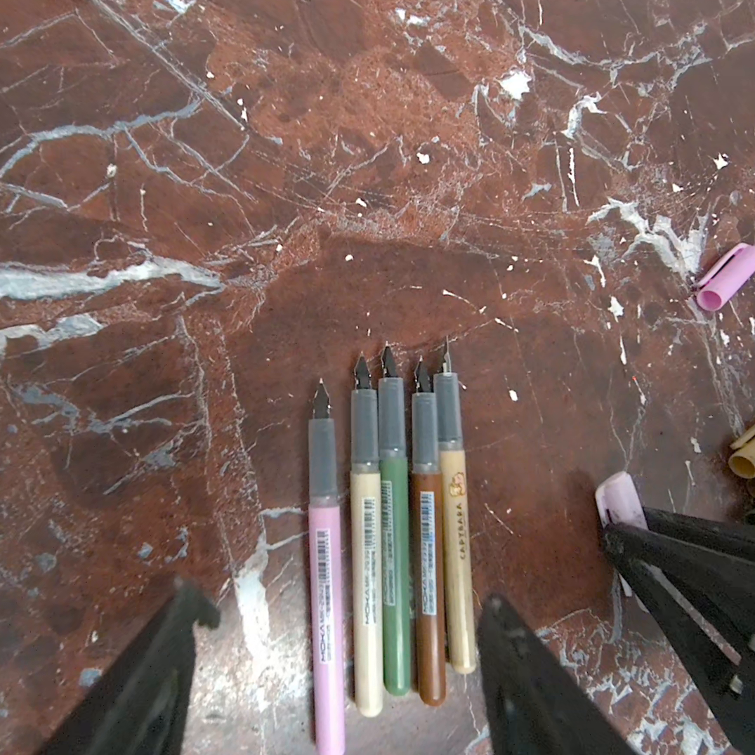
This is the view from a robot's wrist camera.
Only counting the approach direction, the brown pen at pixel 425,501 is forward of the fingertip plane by 8 cm.
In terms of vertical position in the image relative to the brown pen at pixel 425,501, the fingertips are further down.
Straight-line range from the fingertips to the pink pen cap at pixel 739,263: 31 cm.
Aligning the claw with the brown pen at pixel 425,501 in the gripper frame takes 4 cm to the right and 4 cm down.
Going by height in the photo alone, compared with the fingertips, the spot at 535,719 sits lower.
